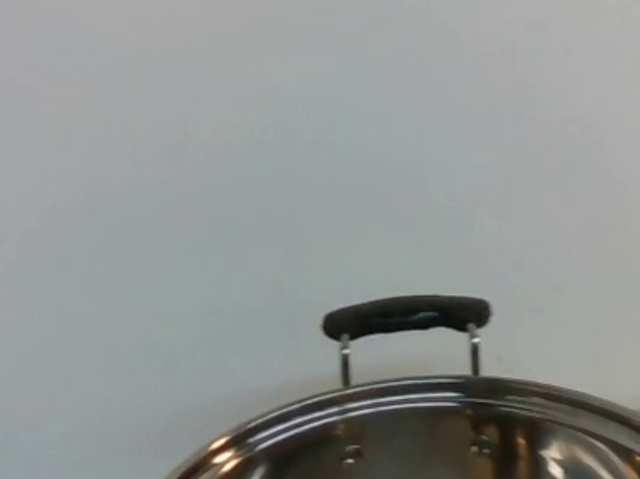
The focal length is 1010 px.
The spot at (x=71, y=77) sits 0.501 m from the camera.
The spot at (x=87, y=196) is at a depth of 0.524 m.
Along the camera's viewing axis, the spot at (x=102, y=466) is 0.590 m out.
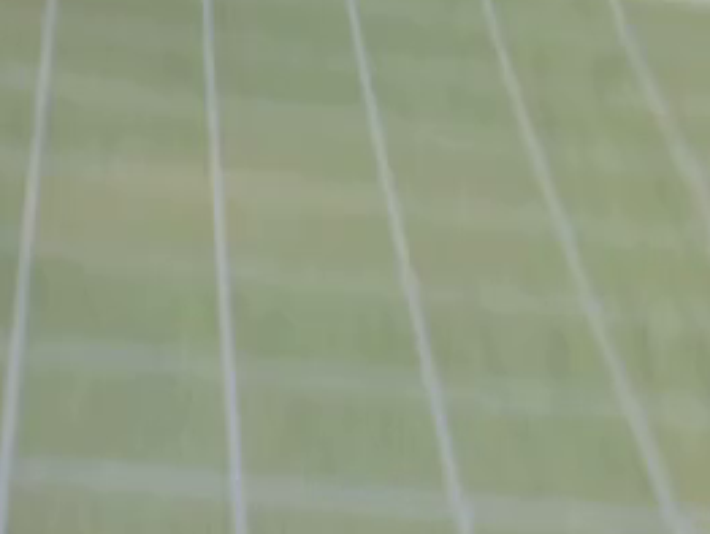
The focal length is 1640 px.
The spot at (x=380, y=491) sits 0.382 m from the camera.
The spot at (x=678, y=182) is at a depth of 0.532 m.
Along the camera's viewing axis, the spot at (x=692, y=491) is 0.410 m out.
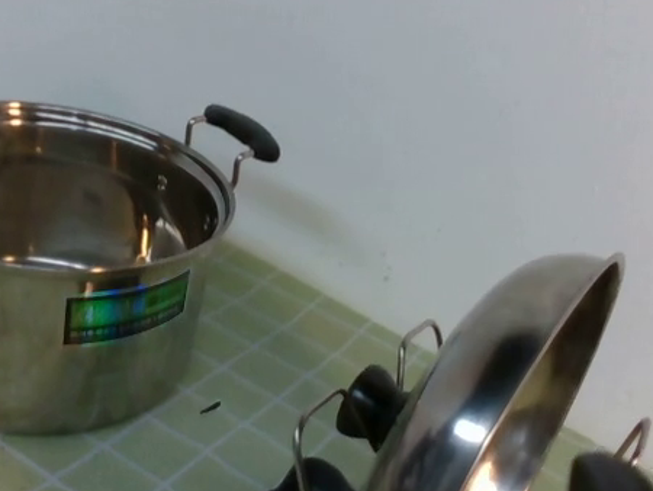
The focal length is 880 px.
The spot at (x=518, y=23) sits 0.585 m from the camera.
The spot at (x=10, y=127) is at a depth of 0.614 m.
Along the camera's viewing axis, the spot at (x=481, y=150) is 0.635 m out.
